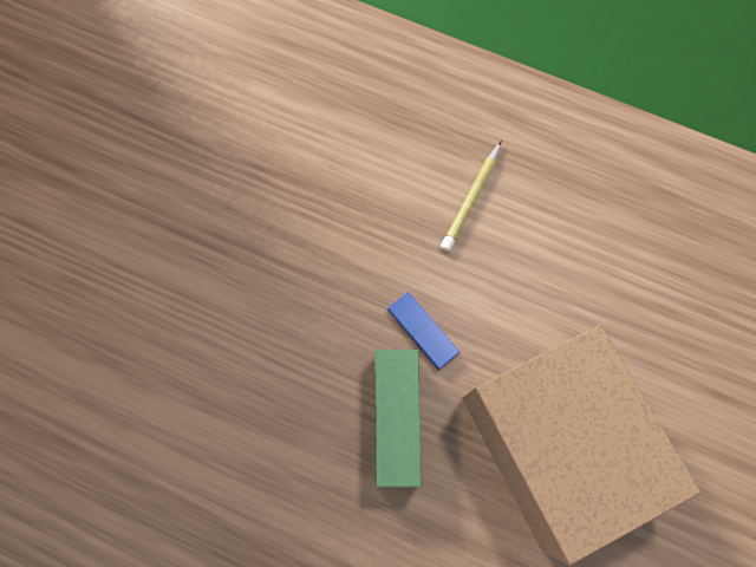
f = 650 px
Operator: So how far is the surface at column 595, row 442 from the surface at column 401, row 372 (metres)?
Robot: 0.138
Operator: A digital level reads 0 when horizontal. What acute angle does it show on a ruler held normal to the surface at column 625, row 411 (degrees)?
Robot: 90
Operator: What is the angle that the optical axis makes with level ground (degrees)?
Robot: 75
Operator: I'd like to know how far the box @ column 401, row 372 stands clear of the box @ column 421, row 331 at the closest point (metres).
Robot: 0.007
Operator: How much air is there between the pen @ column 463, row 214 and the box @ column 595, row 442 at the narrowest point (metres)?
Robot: 0.107
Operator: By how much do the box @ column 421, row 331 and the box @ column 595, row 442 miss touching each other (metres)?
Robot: 0.027
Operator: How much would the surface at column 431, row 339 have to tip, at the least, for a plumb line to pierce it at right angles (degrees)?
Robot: 0
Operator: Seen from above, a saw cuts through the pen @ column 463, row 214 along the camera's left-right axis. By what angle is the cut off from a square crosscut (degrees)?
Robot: 27
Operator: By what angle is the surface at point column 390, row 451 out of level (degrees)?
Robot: 0
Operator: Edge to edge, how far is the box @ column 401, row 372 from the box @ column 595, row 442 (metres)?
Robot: 0.034
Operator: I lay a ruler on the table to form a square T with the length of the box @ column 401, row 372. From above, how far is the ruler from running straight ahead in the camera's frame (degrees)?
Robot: 90
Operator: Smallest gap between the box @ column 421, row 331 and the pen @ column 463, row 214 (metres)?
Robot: 0.046
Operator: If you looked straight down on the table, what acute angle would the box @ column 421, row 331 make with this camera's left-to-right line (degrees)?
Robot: 51
